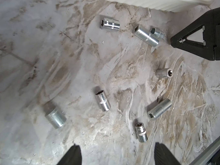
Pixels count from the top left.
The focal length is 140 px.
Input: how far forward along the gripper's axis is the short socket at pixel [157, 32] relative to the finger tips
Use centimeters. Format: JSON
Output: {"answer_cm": 18.3}
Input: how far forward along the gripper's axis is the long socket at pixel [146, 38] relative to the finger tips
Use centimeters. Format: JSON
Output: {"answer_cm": 16.6}
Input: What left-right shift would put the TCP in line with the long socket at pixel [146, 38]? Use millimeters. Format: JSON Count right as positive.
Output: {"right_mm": 45}
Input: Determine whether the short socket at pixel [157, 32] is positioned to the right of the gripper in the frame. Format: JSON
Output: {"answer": true}
